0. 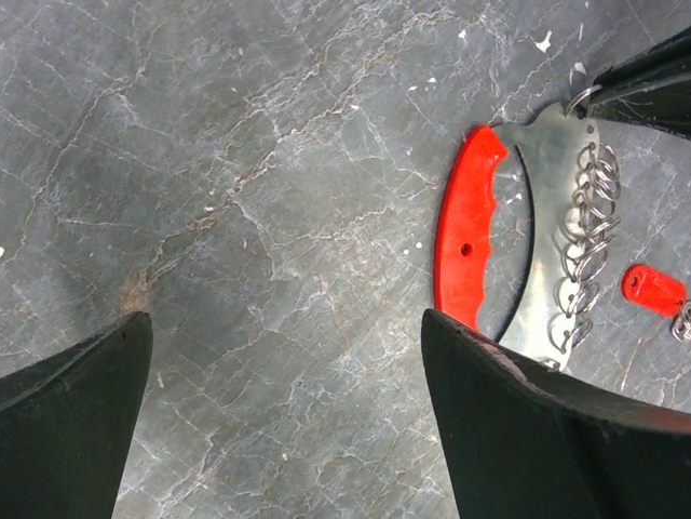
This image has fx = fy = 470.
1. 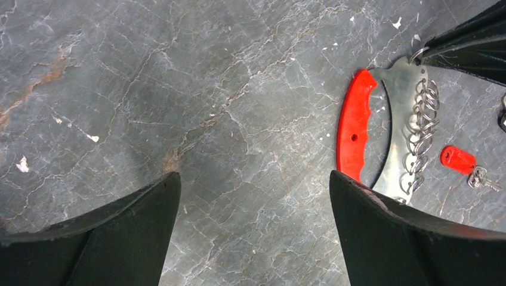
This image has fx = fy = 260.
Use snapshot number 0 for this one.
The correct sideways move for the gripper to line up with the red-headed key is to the right.
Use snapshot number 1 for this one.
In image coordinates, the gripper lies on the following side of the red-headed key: left.
